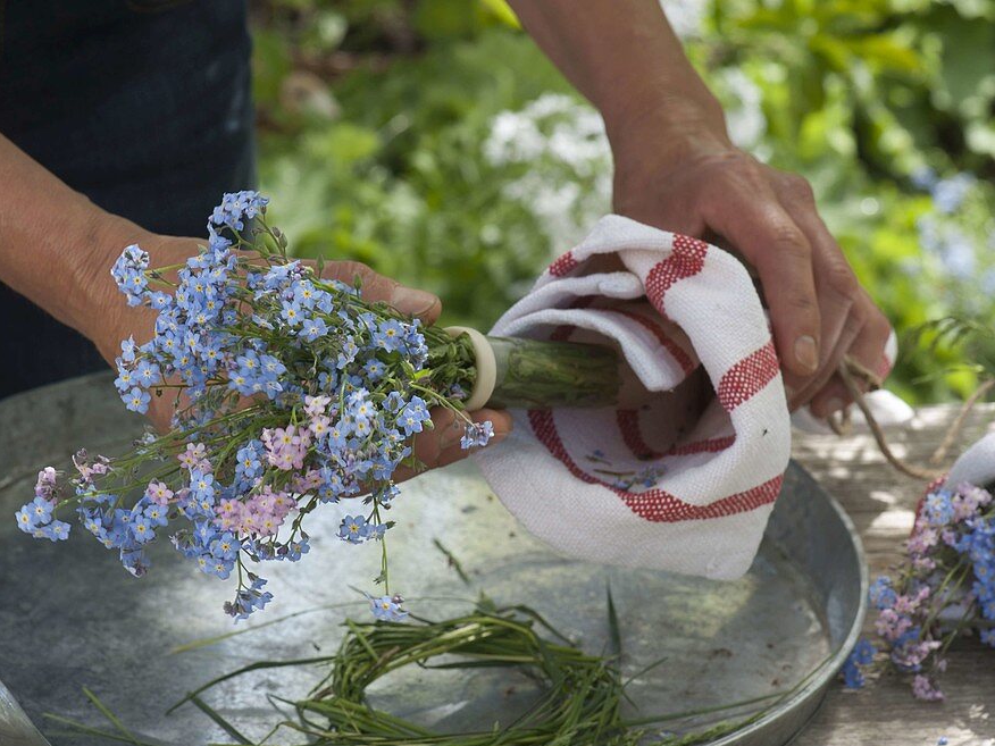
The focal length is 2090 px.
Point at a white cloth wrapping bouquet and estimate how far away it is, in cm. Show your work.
Location: (668, 437)
Edge pixels: (651, 568), (653, 227)
Apparent size = √((653 − 651)² + (568 − 227)²) = 341 px
Physical size ≈ 15.9 cm
Distance = focal length × physical size / apparent size = 2090 × 15.9 / 341 = 97.5 cm
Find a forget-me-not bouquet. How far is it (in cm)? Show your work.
Location: (266, 411)
Edge pixels: (21, 521), (605, 357)
Apparent size = √((605 − 21)² + (521 − 357)²) = 607 px
Physical size ≈ 24.3 cm
Distance = focal length × physical size / apparent size = 2090 × 24.3 / 607 = 83.7 cm
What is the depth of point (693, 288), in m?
0.964
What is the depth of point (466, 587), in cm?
105.2
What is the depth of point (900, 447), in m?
1.198
